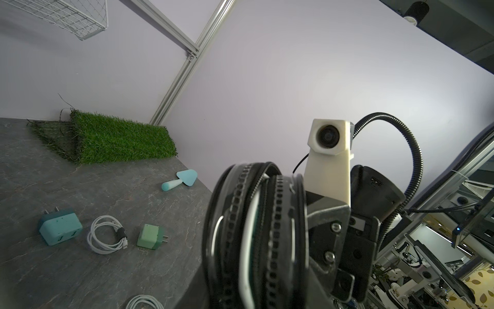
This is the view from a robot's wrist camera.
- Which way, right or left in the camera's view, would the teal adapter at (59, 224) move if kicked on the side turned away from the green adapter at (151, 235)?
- right
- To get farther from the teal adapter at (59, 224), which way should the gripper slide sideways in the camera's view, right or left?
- right
